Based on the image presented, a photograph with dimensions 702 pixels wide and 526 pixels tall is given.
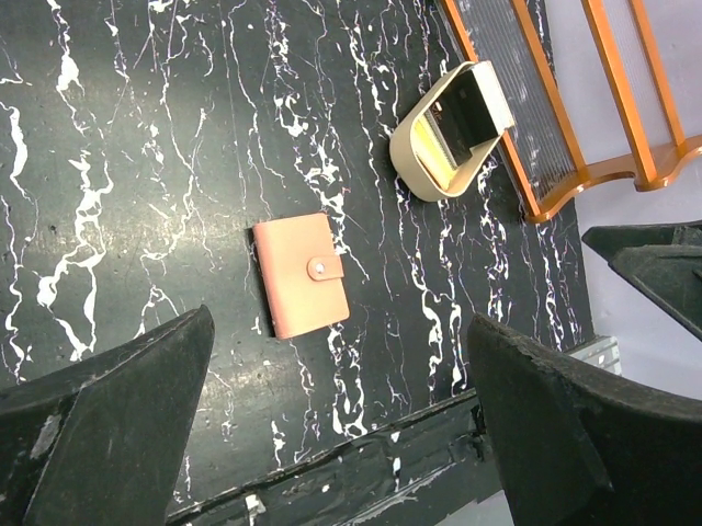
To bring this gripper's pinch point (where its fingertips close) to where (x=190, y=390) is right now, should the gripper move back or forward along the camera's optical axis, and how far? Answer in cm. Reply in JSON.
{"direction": "back", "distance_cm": 2.0}

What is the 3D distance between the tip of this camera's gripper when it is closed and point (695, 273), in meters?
0.185

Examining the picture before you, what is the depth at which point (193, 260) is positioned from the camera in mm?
356

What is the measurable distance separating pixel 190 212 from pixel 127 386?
287 millimetres

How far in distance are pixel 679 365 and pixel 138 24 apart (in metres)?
0.858

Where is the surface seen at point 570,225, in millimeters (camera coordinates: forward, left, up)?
(708, -378, 68)

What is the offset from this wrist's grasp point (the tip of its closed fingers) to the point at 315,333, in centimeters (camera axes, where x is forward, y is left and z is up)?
(26.7, 2.5, -4.6)

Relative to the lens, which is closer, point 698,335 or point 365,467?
point 698,335

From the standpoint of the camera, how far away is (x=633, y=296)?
715 mm

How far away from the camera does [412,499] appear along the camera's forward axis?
46.4 cm

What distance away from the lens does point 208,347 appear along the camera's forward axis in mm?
148

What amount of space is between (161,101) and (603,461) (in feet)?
1.250

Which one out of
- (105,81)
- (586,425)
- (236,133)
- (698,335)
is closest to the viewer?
(586,425)

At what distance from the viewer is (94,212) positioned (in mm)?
318

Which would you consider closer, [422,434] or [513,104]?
[422,434]

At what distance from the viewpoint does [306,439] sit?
401mm

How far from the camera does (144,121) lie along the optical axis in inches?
13.52

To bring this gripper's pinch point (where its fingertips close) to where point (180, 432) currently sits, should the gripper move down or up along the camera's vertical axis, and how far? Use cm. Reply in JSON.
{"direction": "down", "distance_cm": 2.9}

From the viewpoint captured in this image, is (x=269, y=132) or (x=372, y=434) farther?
(x=372, y=434)

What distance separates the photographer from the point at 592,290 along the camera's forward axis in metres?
0.735

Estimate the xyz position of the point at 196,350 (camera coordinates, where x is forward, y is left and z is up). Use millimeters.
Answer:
(135, 46, -27)

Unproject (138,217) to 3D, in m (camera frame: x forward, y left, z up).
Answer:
(0.335, 0.160, 0.038)

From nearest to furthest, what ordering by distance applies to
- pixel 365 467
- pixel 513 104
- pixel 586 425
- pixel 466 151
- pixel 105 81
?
pixel 586 425 → pixel 105 81 → pixel 365 467 → pixel 466 151 → pixel 513 104

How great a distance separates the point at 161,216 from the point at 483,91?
0.387m

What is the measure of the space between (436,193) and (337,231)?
12.4 cm

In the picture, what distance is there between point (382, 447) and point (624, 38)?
60.1 centimetres

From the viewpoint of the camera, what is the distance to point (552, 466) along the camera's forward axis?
8.9cm
